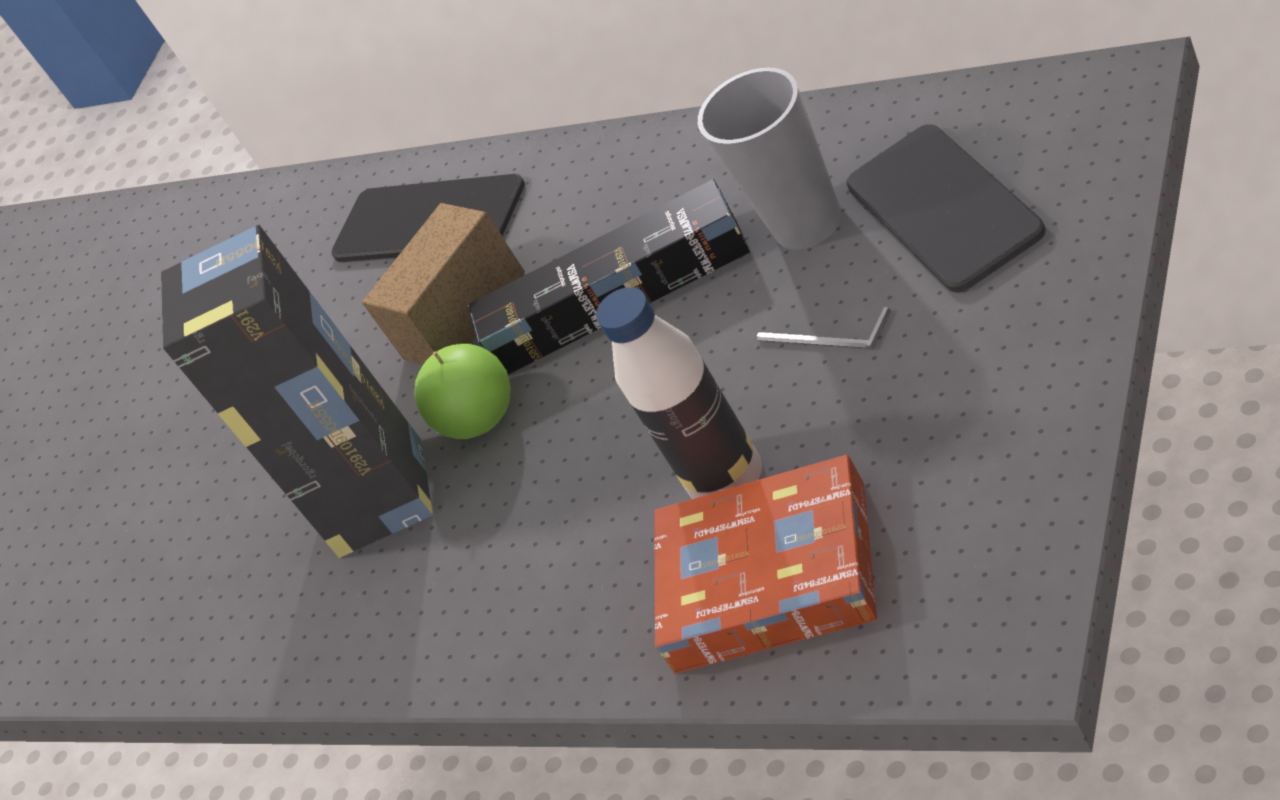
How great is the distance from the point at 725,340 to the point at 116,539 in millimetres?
453

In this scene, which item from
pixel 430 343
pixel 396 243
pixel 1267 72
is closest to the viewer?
pixel 430 343

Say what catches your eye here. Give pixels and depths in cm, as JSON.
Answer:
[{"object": "hex key", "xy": [831, 341], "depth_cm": 135.4}, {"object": "bottle", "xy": [676, 397], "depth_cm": 124.3}]

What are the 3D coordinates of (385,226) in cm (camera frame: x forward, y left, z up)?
(161.9, 18.6, 12.7)

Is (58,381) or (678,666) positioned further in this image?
(58,381)

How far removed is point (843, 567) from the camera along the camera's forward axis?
1202 mm

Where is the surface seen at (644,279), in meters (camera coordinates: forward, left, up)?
(1.440, -0.003, 0.078)

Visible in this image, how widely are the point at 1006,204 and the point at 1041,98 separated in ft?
0.336

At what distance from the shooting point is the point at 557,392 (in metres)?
1.435

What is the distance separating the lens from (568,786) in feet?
6.732

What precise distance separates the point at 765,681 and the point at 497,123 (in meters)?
0.989

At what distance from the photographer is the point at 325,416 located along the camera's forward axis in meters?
1.336

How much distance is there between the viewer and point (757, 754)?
1.986 meters

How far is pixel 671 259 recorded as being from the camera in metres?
1.434

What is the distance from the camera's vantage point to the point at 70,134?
10.579ft

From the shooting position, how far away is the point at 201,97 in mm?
3139

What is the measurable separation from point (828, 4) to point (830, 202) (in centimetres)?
49.4

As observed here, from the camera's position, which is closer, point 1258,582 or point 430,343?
point 430,343
